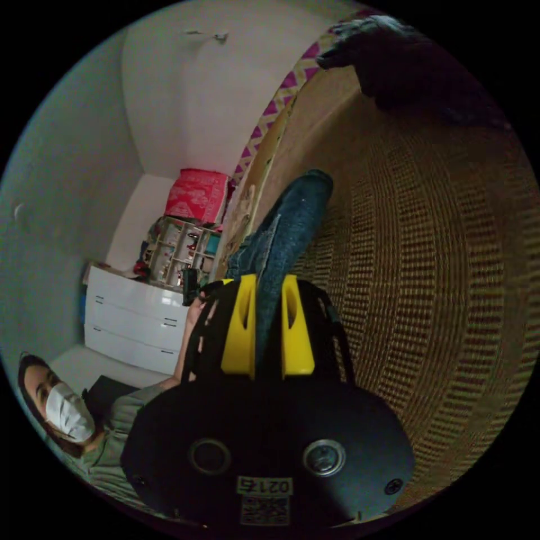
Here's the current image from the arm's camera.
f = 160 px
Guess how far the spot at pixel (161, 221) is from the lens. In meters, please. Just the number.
2.64

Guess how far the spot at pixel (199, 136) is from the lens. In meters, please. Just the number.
1.76

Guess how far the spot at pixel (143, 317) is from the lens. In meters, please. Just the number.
2.17

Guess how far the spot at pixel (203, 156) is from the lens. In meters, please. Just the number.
2.17

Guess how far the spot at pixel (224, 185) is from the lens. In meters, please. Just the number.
2.60

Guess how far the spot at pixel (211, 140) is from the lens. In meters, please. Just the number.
1.84

